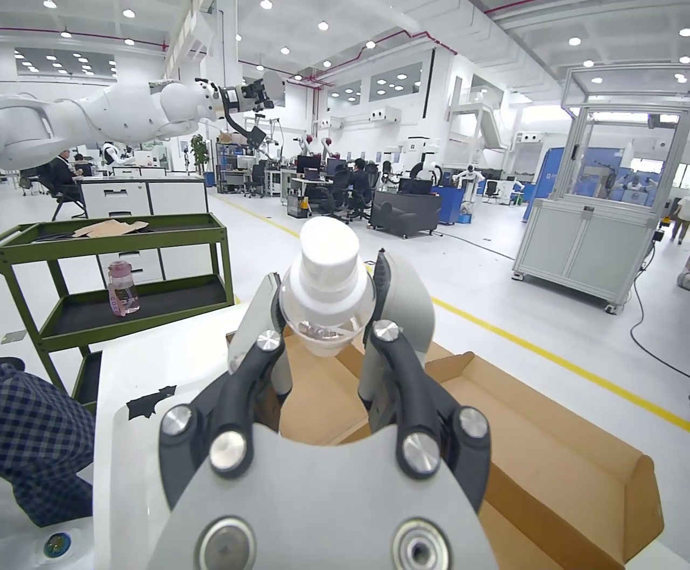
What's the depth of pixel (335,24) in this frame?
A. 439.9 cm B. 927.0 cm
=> A
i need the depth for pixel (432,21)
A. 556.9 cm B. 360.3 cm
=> B
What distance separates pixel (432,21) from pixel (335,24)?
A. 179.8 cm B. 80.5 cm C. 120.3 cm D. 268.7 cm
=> A
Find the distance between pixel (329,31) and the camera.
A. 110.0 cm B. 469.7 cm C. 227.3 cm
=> B
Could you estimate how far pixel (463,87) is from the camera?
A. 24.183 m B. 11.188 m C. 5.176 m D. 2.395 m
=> C
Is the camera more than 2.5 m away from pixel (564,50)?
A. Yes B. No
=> A
